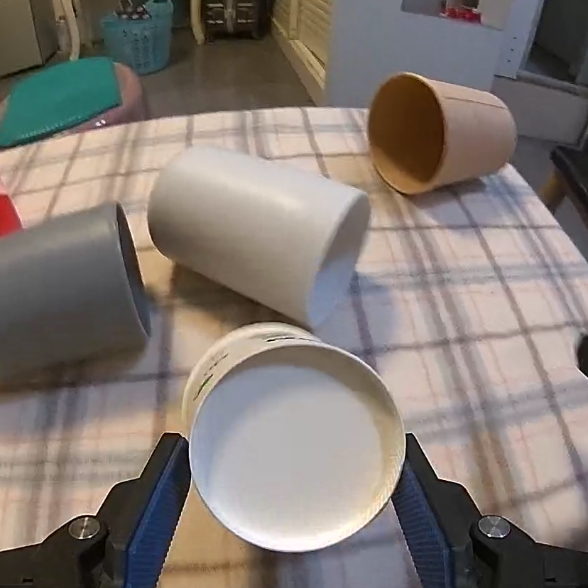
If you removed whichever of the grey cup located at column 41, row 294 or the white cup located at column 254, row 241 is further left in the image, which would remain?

the white cup

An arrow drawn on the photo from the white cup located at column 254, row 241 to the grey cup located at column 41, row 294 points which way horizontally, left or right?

left

